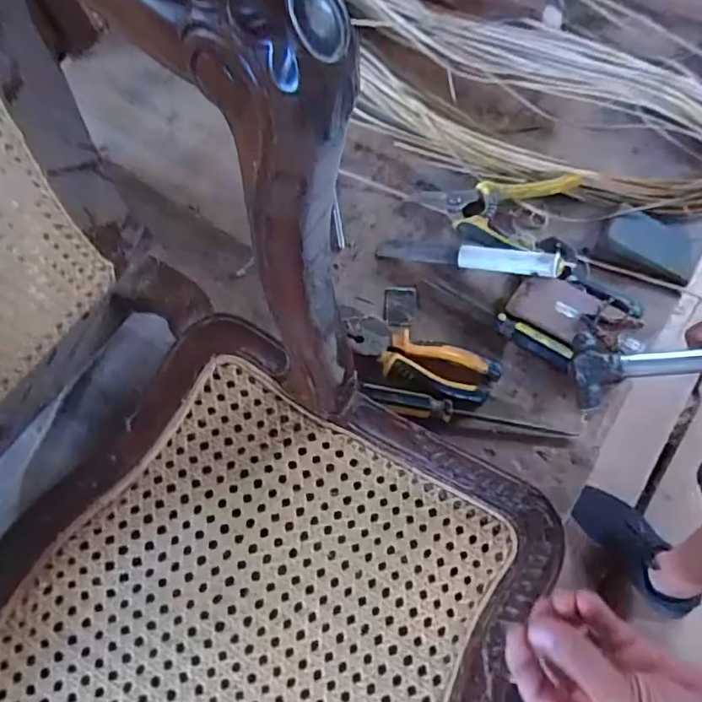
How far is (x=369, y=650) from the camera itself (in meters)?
0.415

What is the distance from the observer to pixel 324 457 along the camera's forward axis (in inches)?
18.37

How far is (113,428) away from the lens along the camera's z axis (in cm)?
52.9

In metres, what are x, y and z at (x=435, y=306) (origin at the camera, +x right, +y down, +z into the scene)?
(0.087, -0.045, 0.562)

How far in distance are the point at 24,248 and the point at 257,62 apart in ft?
1.015

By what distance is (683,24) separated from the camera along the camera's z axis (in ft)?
2.225

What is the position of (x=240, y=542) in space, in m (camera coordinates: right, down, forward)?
(-0.088, 0.153, 0.441)

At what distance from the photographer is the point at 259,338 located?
0.504 m

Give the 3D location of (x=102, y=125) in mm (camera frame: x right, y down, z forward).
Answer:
(-304, -276, 674)

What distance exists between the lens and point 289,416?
18.82 inches

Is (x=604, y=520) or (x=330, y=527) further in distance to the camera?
(x=604, y=520)

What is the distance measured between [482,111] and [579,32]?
15.5 centimetres

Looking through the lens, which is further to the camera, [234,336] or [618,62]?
[618,62]

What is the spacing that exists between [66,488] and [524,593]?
1.254ft

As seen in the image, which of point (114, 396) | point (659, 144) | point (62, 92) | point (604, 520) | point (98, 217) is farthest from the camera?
point (604, 520)

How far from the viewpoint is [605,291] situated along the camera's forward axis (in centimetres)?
55.2

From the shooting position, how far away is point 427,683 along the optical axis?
1.335ft

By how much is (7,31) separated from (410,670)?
20.28 inches

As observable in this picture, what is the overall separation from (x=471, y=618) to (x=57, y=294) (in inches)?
16.81

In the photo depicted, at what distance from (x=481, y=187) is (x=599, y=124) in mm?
177

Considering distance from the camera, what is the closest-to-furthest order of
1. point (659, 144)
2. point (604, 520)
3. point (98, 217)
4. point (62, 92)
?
1. point (62, 92)
2. point (98, 217)
3. point (659, 144)
4. point (604, 520)

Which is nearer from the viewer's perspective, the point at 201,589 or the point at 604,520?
the point at 201,589

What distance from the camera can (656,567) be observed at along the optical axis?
93.2 centimetres
